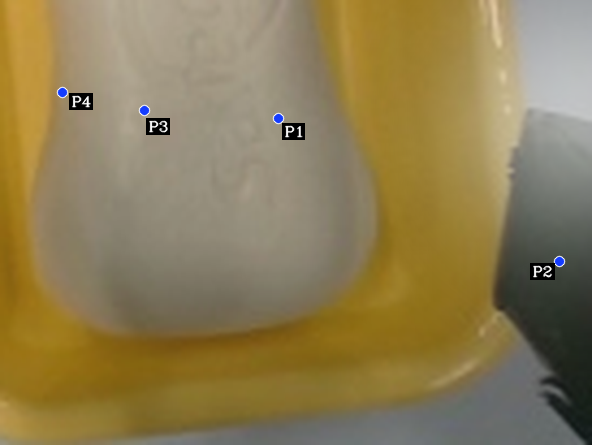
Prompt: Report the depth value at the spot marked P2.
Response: 0.098 m

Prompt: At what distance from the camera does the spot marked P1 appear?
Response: 0.127 m

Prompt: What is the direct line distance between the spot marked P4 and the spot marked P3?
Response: 0.013 m

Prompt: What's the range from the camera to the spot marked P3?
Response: 0.124 m

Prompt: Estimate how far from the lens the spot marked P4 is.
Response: 0.127 m

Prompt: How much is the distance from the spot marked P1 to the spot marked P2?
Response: 0.044 m

